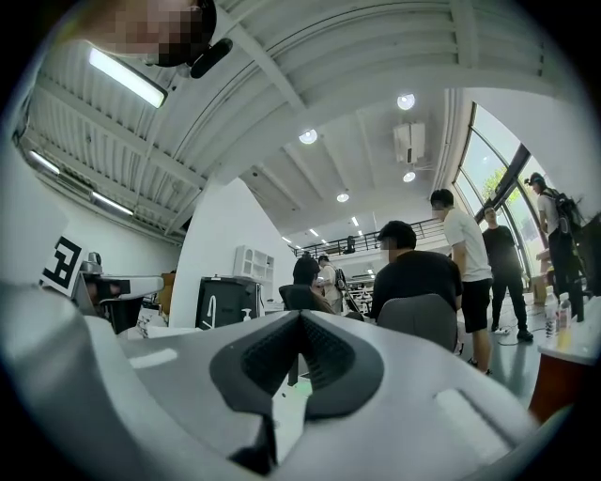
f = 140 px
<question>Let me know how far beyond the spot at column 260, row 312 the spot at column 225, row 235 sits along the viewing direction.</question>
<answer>Approx. 1.05 m.</answer>
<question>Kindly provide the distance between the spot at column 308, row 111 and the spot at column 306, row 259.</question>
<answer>Approx. 1.37 m.</answer>
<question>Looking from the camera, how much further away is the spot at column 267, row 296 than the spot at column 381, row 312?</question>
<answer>Approx. 2.42 m.</answer>
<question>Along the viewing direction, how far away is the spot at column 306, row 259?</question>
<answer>Approx. 1.19 m.</answer>
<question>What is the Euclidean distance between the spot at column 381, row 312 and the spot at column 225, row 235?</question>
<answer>Approx. 2.74 m.</answer>
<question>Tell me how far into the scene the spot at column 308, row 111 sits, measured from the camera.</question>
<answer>Approx. 1.04 m.</answer>
